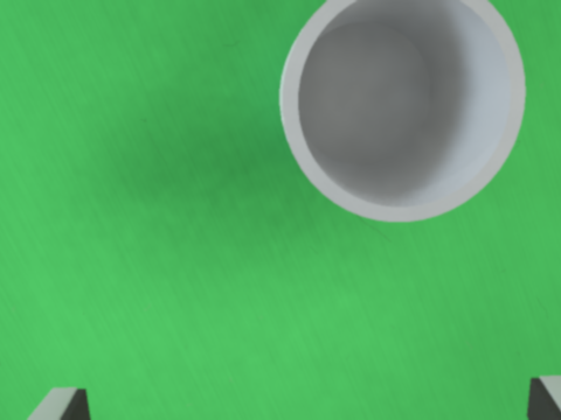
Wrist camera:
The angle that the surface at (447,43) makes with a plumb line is 5°.
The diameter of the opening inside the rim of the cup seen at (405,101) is 5 cm.
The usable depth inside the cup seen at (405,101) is 5 cm.
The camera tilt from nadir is 13°.
